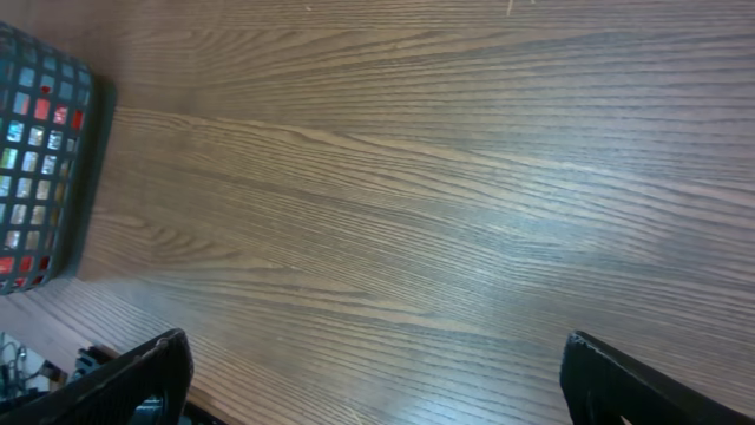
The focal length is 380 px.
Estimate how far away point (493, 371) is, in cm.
34.7
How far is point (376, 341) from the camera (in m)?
0.39
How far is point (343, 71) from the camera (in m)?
0.44
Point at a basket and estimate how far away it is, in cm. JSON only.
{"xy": [56, 99], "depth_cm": 52.5}
